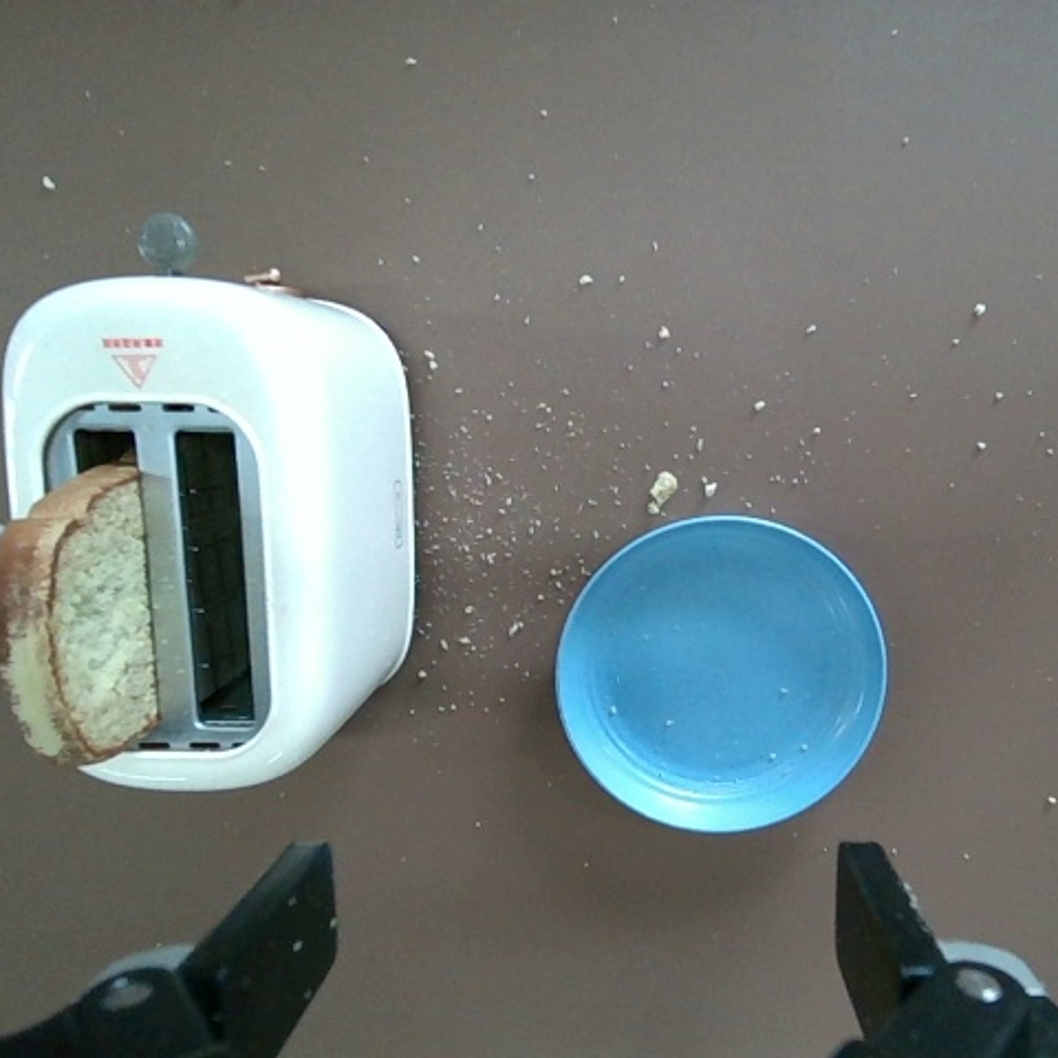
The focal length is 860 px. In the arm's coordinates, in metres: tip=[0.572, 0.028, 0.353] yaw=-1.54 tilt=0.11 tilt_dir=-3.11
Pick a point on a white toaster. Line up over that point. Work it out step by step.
White toaster: at (329, 505)
Going straight down, the gripper lands at: (624, 526)
Gap right in the image ≈ -0.126 m
Gap up in the image ≈ 0.037 m
Image right, in the arm's axes = (cos(yaw), sin(yaw)) = (cos(-1.54), sin(-1.54)) = (0.031, -1.000)
Image up, in the arm's axes = (-sin(yaw), cos(yaw)) = (1.000, 0.031)
Move = gap right * image right + gap up * image up = -0.126 * (0.031, -1.000) + 0.037 * (1.000, 0.031) = (0.033, 0.127) m
New position = tip + move = (0.572, 0.028) + (0.033, 0.127) = (0.605, 0.155) m
Distance to move = sqrt(0.033^2 + 0.127^2) = 0.131 m
Lined up before the move (within 0.02 m)? 0.131 >= 0.02, so no
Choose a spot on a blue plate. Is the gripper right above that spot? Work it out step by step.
Blue plate: at (721, 671)
Going straight down, the gripper lands at: (624, 526)
Gap right in the image ≈ 0.059 m
Gap up in the image ≈ -0.092 m
Image right, in the arm's axes = (cos(yaw), sin(yaw)) = (cos(-1.54), sin(-1.54)) = (0.031, -1.000)
Image up, in the arm's axes = (-sin(yaw), cos(yaw)) = (1.000, 0.031)
Move = gap right * image right + gap up * image up = 0.059 * (0.031, -1.000) + (-0.092) * (1.000, 0.031) = (-0.090, -0.062) m
New position = tip + move = (0.572, 0.028) + (-0.090, -0.062) = (0.482, -0.034) m
Distance to move = sqrt((-0.090)^2 + (-0.062)^2) = 0.109 m
Lined up (within 0.02 m)? 0.109 >= 0.02, so no
